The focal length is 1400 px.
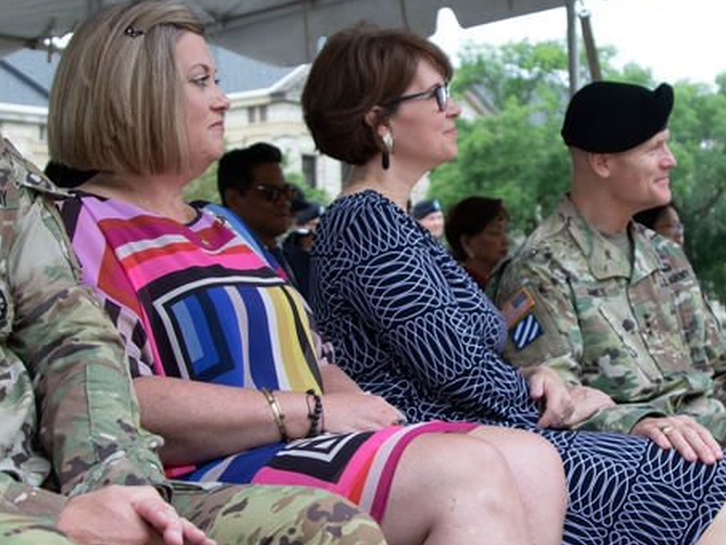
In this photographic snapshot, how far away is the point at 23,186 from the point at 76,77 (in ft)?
1.33

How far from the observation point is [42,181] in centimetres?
240

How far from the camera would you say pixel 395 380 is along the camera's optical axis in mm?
2977

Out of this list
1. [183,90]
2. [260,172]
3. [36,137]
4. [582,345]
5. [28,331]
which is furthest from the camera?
[36,137]

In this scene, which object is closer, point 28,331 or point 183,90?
point 28,331

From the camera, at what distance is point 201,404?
7.83 ft

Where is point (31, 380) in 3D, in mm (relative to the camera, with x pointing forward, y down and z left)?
(2276, 168, 519)

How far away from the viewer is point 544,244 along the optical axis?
11.5ft

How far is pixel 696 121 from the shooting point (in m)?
44.0

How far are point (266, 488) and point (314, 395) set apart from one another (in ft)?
1.30

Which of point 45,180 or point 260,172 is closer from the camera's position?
point 45,180

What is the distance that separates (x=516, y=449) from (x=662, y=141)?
1.52m

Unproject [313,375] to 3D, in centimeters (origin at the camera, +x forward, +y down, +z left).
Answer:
(268, 19, 9)

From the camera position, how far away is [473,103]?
52.2 m

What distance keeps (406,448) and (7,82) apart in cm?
3576

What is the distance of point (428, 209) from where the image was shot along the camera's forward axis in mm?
8351

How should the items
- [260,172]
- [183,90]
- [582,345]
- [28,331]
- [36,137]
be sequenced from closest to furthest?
[28,331]
[183,90]
[582,345]
[260,172]
[36,137]

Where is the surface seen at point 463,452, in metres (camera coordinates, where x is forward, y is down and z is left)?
(2.20, 0.28, -0.16)

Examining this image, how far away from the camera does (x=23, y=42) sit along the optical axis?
6.33 meters

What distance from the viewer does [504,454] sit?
2.37 metres

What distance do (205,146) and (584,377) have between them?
1.19 m

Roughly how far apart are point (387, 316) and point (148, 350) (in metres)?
0.56

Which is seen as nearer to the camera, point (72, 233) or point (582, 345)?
point (72, 233)
